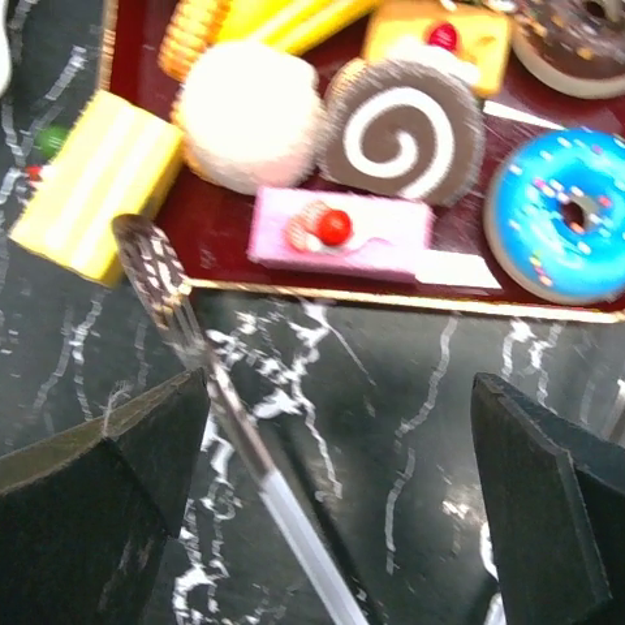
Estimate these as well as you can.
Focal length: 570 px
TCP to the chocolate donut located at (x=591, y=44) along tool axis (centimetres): 13.2
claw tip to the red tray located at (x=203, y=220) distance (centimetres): 13.0
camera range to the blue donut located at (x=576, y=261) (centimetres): 20.9
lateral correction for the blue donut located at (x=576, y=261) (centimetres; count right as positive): +8.7
